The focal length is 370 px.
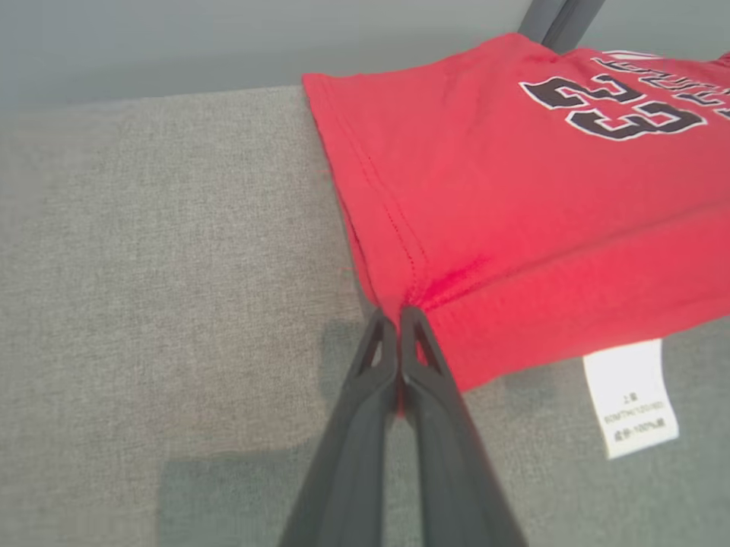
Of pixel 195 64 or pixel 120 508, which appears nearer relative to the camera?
pixel 120 508

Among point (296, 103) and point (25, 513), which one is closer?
point (25, 513)

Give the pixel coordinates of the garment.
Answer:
[605,206]

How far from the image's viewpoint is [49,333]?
0.609ft

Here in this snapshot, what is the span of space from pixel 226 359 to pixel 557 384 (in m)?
0.164

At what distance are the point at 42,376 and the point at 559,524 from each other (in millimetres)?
251

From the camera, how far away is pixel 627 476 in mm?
166

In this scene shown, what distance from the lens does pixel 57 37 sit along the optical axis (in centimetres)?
38.2

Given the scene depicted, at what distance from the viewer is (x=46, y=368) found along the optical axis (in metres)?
0.181

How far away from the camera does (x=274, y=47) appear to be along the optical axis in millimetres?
431

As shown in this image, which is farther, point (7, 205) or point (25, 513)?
point (7, 205)

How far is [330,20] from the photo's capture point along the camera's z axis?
16.27 inches

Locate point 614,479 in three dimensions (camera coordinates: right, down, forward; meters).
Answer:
(0.124, 0.103, 0.166)

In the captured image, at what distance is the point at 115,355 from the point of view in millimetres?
182

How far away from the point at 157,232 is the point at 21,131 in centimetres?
10.8

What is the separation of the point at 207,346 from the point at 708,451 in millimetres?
264

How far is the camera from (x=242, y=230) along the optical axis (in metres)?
0.202

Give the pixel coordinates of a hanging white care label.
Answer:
(633, 399)

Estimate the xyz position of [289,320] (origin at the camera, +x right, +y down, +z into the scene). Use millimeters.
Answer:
(-36, 23, 187)
